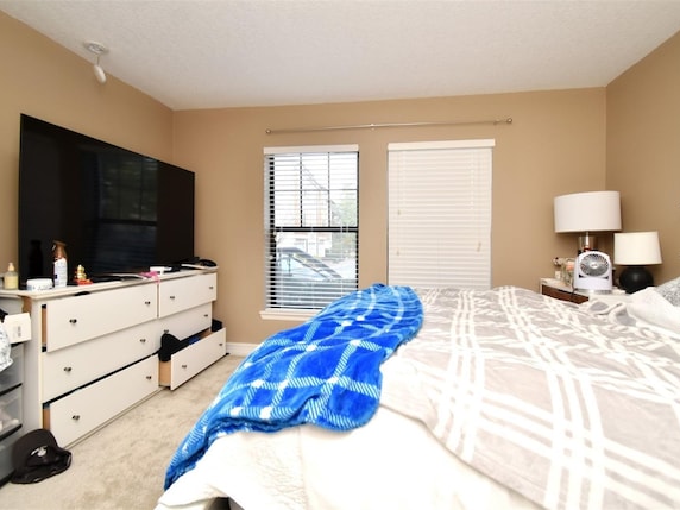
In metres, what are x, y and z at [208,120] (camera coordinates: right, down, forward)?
(-1.36, -1.39, 3.22)

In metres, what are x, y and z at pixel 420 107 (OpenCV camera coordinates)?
(0.76, -1.39, 2.93)

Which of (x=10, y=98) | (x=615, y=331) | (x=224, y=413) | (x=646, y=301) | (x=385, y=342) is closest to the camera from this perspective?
(x=224, y=413)

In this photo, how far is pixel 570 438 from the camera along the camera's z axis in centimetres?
70

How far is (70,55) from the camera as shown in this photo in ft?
7.36

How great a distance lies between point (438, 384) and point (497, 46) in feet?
7.86

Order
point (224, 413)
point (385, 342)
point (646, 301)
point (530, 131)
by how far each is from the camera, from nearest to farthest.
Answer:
1. point (224, 413)
2. point (385, 342)
3. point (646, 301)
4. point (530, 131)

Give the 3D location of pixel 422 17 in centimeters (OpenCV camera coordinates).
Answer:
(50, -144, 188)

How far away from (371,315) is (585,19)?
7.38 feet

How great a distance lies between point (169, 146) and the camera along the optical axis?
323 centimetres

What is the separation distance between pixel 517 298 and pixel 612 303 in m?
0.65

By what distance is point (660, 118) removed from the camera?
7.14ft

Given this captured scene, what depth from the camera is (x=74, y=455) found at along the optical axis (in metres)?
1.66

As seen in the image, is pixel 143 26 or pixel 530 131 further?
pixel 530 131

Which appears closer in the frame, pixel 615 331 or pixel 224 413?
pixel 224 413

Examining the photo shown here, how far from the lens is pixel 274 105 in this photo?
3130 mm

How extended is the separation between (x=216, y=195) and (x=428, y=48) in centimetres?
232

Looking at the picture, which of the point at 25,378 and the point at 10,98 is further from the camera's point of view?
the point at 10,98

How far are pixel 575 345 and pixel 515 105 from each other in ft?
8.38

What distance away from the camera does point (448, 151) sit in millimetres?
2939

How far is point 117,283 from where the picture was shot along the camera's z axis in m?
1.99

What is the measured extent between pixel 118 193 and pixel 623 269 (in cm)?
389

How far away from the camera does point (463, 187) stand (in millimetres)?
2929
